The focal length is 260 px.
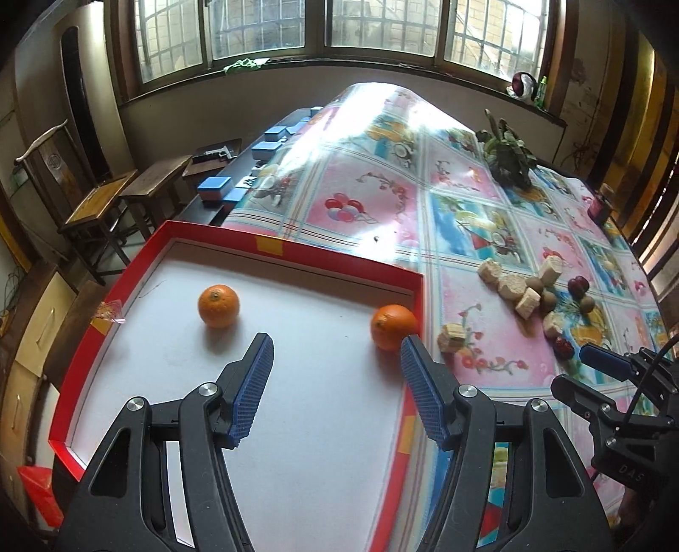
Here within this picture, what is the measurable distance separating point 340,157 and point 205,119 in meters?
1.340

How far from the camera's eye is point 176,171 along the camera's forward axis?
3.268ft

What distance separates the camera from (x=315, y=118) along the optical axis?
38.4cm

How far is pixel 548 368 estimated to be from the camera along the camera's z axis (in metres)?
0.178

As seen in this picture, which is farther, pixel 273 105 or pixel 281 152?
pixel 273 105

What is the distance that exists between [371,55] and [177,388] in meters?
1.463

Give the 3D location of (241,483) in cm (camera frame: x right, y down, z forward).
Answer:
(-6.2, 13.3, 12.2)

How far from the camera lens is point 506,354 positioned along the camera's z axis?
0.191 meters

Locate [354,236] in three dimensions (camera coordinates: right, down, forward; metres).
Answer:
(0.019, -0.044, 0.280)

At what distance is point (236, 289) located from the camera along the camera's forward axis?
0.712ft

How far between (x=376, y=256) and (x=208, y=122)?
1466 millimetres

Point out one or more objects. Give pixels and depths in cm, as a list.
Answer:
- red-rimmed white tray (127, 280): 18.9 cm
- patterned plastic tablecloth (365, 200): 30.7 cm

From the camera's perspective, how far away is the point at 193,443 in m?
0.051

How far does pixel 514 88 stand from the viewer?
81.3 centimetres

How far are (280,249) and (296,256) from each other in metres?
0.015

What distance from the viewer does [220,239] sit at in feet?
0.768

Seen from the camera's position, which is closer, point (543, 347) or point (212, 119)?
point (543, 347)

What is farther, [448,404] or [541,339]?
[541,339]
